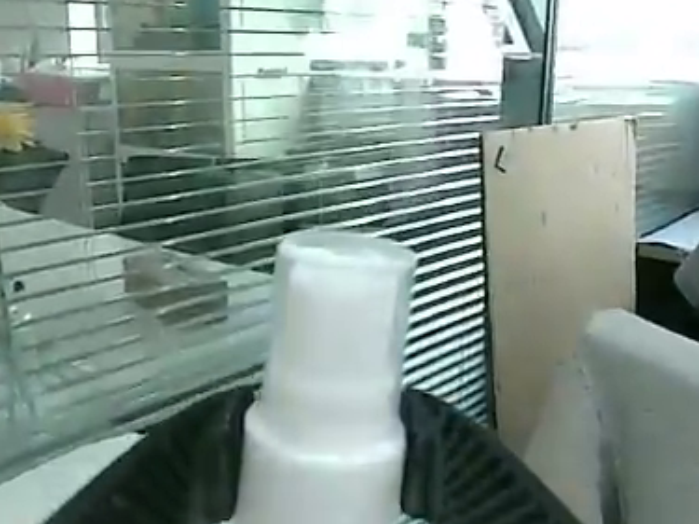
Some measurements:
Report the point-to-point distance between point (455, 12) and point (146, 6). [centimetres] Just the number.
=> 47.1
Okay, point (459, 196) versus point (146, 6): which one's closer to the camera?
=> point (146, 6)
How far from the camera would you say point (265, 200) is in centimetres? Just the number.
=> 88.7
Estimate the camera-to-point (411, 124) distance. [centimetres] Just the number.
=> 105.0
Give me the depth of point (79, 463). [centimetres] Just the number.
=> 76.1
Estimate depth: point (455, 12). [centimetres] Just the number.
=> 107.0
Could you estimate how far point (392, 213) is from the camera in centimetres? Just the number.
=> 105.6
